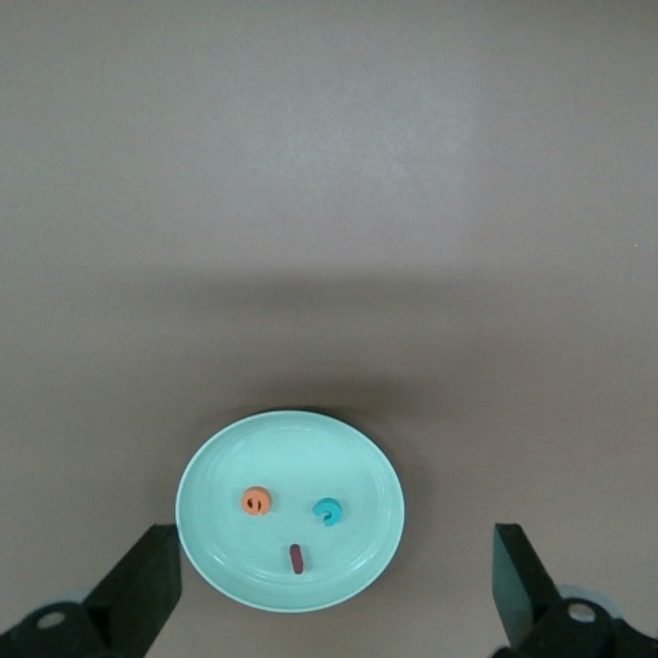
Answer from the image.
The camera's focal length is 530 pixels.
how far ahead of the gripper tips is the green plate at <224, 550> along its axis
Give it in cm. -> 30.4 cm.
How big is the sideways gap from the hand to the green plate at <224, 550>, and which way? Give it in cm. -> Left 12.5 cm.
